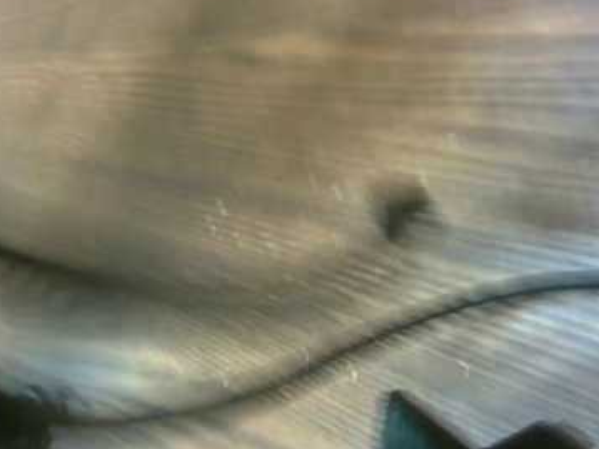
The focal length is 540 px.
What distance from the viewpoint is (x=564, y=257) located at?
0.570 ft

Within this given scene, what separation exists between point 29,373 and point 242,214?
0.224 metres

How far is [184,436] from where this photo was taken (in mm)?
262

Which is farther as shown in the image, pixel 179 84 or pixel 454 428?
pixel 179 84

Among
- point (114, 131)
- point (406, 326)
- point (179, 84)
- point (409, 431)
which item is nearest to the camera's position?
point (409, 431)

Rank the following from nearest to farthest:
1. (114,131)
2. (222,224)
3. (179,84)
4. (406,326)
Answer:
1. (406,326)
2. (222,224)
3. (179,84)
4. (114,131)

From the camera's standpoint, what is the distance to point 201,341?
0.261 m

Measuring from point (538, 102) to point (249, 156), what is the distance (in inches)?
4.80

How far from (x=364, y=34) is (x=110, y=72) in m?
0.185

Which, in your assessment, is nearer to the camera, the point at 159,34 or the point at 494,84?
the point at 494,84

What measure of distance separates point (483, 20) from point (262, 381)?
16.4cm

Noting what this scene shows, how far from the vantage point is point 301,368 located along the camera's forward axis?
0.740 ft

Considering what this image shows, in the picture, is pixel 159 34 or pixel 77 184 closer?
pixel 159 34

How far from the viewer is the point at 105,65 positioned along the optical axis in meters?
0.338

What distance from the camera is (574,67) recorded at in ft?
0.582

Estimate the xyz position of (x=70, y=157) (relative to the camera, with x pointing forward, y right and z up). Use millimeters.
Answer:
(353, -157, 46)

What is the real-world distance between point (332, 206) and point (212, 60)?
110 millimetres

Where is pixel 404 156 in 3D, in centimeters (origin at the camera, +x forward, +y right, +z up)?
(20.8, 3.8, 2.5)

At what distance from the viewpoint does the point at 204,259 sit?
0.266 meters

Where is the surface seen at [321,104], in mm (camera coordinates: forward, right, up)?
(232, 8, 51)

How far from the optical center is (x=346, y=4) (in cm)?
23.0

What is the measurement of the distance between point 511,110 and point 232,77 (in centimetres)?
13.4

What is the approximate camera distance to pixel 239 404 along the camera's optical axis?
24.3cm
